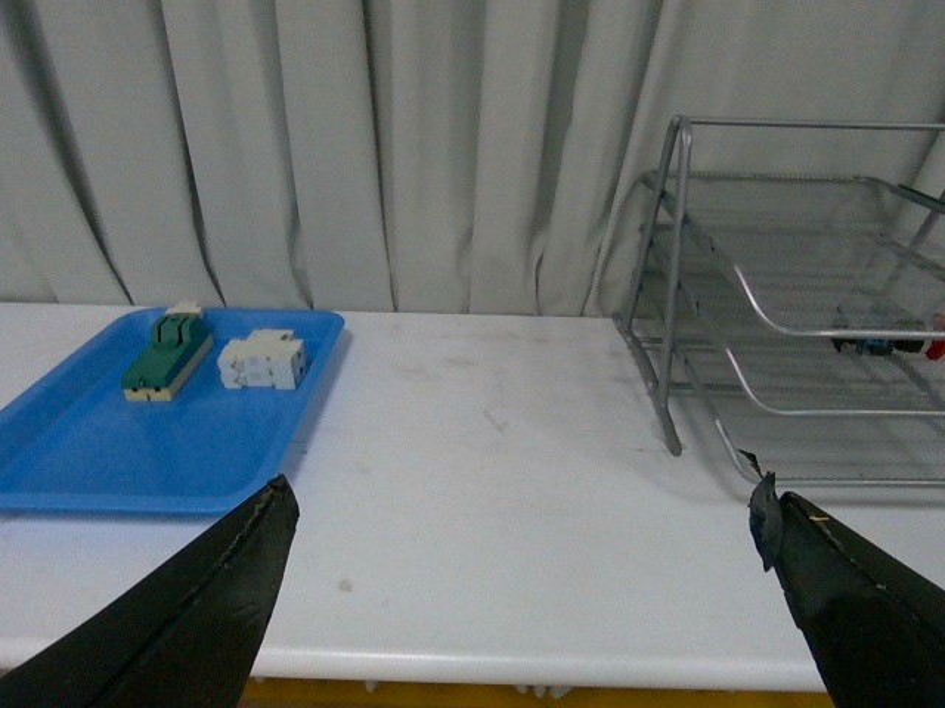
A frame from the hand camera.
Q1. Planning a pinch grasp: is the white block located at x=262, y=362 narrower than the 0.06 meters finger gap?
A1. no

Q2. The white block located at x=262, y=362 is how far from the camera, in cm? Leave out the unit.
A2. 61.5

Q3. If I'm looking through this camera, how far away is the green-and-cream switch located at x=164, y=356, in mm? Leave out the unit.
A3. 630

